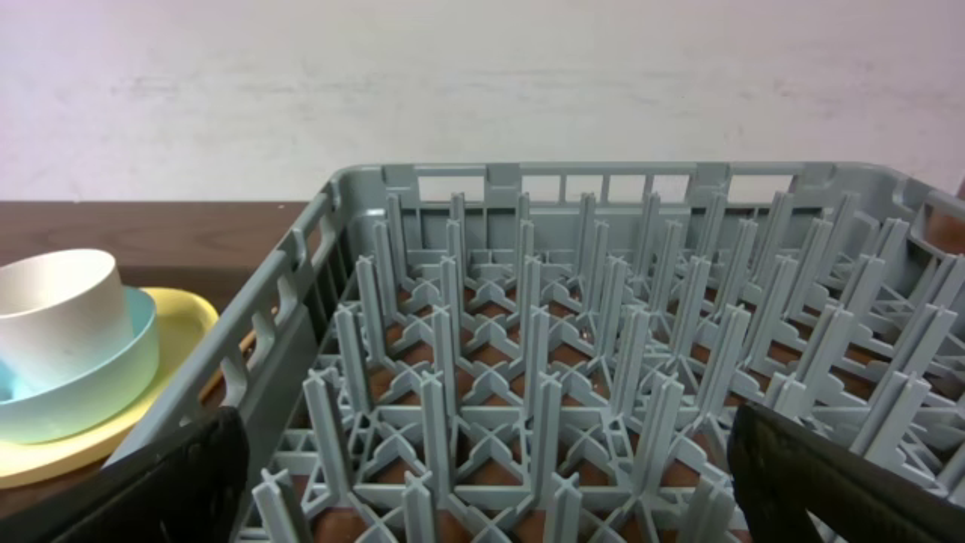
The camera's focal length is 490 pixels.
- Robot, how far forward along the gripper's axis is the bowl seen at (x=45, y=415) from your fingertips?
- Still 14.5cm.
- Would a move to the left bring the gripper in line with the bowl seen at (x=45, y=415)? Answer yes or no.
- Yes.
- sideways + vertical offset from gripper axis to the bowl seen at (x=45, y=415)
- Move 24.9cm left and 12.1cm down.
